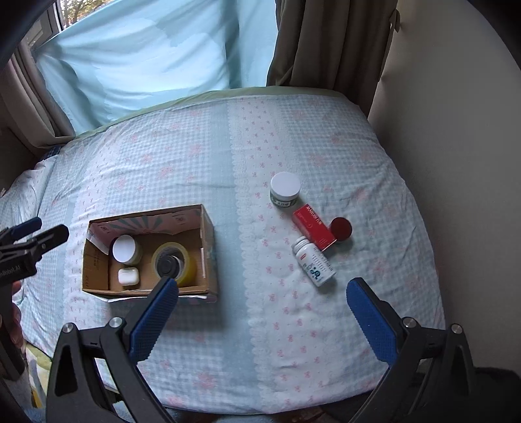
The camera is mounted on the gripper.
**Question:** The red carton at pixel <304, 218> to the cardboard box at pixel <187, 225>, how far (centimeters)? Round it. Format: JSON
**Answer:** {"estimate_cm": 26}

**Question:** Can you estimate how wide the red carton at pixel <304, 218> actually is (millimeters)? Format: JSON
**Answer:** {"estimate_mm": 48}

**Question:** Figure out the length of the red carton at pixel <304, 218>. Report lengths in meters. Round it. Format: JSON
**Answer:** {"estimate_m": 0.10}

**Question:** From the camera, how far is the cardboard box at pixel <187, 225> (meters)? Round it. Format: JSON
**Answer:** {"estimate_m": 0.43}

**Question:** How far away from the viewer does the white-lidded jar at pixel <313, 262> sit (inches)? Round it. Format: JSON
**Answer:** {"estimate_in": 15}

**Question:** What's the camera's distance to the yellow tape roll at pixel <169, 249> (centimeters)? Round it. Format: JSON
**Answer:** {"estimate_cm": 40}

